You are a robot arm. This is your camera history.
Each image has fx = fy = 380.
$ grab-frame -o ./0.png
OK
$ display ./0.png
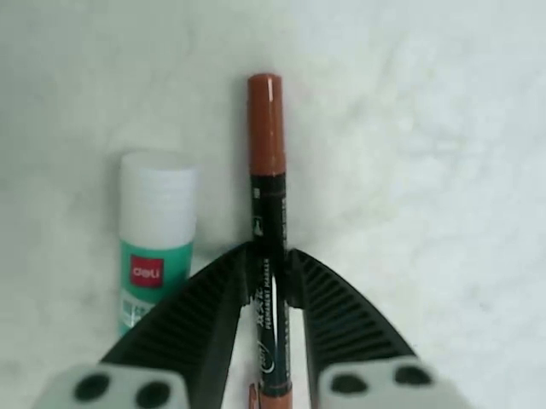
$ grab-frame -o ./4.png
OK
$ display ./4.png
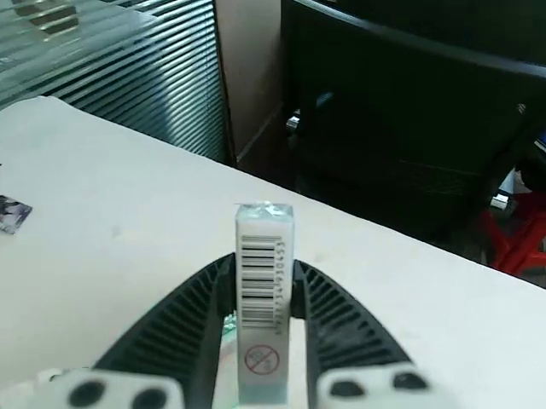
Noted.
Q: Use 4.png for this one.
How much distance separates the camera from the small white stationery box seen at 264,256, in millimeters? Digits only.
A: 122
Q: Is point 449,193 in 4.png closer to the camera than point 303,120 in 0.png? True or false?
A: false
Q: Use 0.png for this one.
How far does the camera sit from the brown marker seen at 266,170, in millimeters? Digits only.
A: 120
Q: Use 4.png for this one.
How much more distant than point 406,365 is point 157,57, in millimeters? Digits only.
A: 852
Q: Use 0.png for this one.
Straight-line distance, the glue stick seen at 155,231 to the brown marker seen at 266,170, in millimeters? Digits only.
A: 38
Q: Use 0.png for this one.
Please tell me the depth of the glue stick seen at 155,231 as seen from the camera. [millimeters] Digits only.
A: 112
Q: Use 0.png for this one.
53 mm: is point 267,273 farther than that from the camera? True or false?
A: true
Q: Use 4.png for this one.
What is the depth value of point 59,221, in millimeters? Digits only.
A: 514
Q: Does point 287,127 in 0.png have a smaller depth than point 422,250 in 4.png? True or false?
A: true
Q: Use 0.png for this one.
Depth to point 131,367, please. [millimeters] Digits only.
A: 81
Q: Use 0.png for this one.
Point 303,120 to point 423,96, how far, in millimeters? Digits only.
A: 38
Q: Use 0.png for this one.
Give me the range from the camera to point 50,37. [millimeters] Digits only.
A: 106
